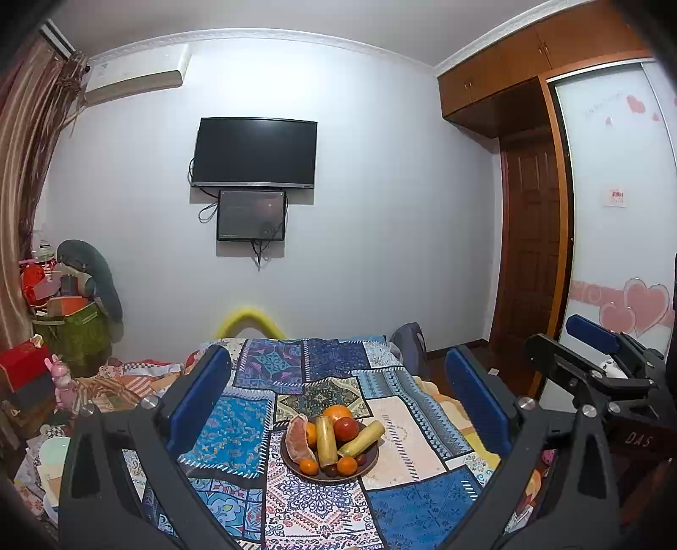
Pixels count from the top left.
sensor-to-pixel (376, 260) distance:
1.73 meters
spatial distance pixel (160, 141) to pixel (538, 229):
2.78 meters
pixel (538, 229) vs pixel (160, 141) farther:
pixel (538, 229)
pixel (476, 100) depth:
1.36 meters
